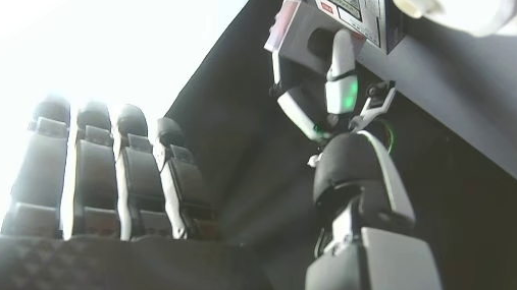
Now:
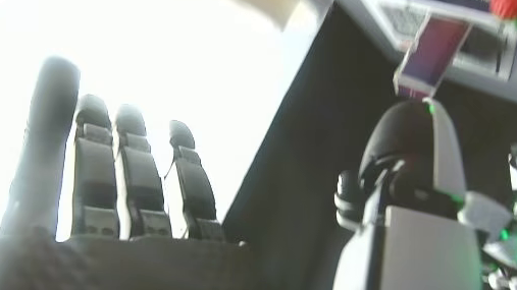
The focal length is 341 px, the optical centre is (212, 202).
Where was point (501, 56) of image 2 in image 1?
[377, 29]
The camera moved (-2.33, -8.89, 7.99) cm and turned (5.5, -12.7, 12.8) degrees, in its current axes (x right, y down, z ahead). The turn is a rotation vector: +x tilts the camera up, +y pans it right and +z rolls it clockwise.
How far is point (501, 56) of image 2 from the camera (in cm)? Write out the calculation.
Match in image 1: (377, 29)
Lens distortion: too large to triangulate
Estimated depth ≈ 29.9 cm
